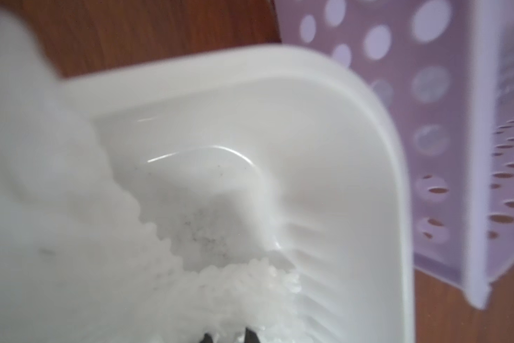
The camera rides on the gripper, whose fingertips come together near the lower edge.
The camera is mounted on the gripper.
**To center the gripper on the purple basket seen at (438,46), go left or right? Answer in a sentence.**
The purple basket is positioned to the gripper's right.

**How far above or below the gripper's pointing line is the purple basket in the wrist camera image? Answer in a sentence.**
For the arm to point straight at the purple basket, its up/down shift in the gripper's own frame is 9.4 cm up.

